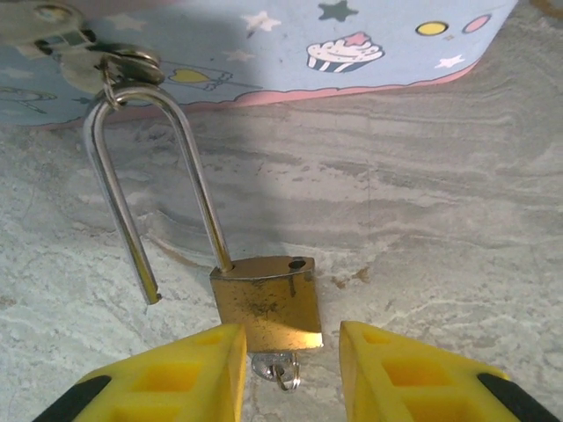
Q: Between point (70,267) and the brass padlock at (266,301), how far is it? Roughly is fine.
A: 90 mm
